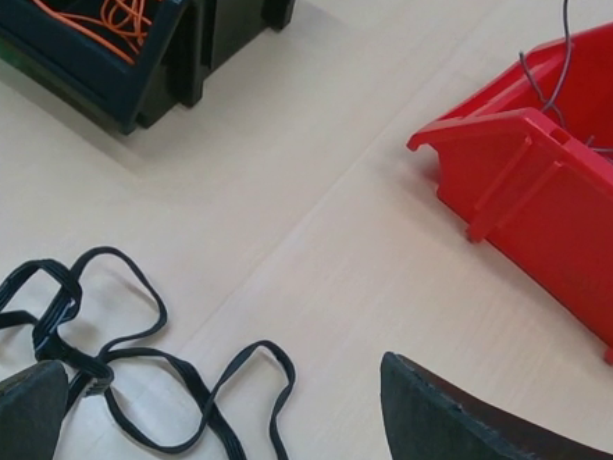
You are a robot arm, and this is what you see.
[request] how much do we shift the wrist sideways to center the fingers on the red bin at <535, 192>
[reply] 0.134 m to the right
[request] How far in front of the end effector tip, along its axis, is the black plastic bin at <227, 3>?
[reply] roughly 0.212 m
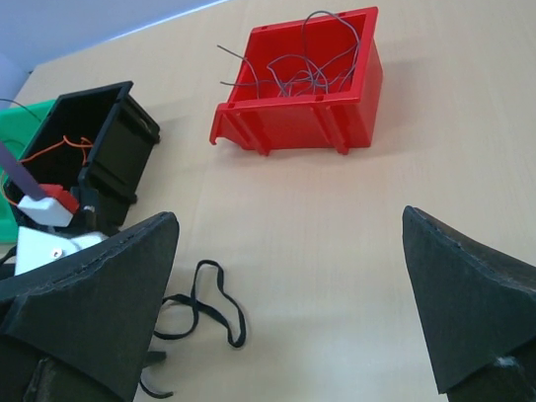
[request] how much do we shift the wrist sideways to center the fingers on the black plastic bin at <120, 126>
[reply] 0.204 m to the left
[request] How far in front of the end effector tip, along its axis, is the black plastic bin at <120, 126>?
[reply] roughly 0.248 m
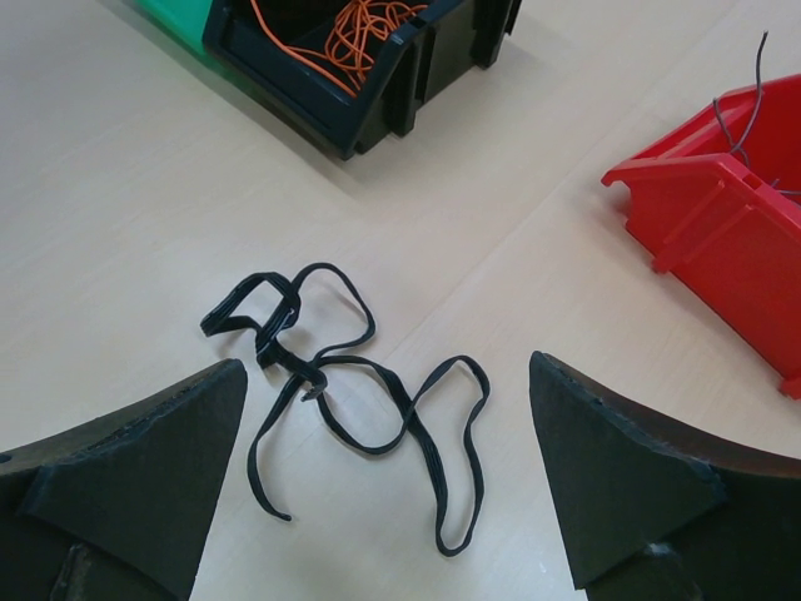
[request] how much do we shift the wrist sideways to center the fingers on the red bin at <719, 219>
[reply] 0.153 m to the right
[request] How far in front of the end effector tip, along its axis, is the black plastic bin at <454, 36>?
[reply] roughly 0.215 m
